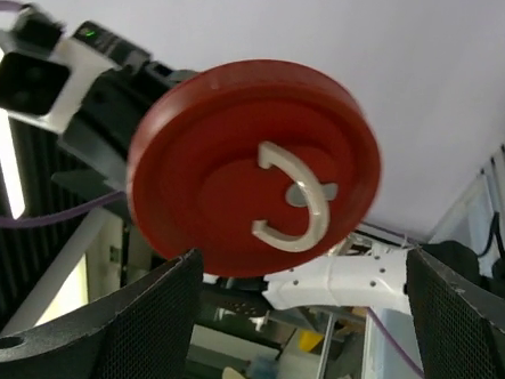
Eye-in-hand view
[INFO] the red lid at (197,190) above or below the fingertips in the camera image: above
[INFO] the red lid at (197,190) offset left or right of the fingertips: left 1.8 in
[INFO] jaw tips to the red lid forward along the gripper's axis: 1.8 in
